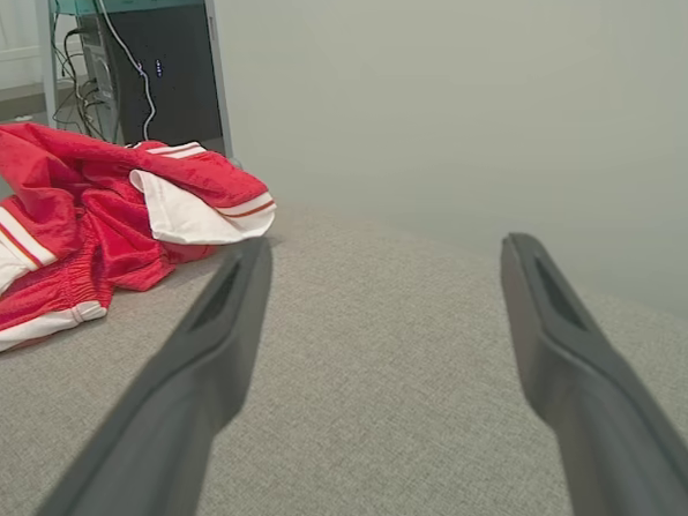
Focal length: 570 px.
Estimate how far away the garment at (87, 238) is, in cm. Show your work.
Actual size ~ 14.3 cm
Endpoints: (46, 127), (110, 301)
Size in pixels = sqrt((110 - 46)**2 + (301 - 127)**2) = 185 px
Distance from the camera = focal length * actual size / size in pixels = 570 * 14.3 / 185 = 44.1 cm
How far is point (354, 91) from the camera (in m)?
0.877
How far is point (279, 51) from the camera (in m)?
0.952
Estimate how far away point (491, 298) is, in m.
0.416
